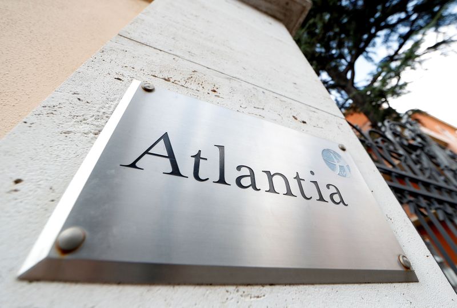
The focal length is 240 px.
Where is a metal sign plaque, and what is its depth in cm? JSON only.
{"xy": [213, 204], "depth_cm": 20.3}
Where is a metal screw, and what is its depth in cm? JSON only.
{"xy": [71, 239], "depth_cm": 15.0}
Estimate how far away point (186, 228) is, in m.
0.183
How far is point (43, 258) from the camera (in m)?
0.145
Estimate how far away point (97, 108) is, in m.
0.229
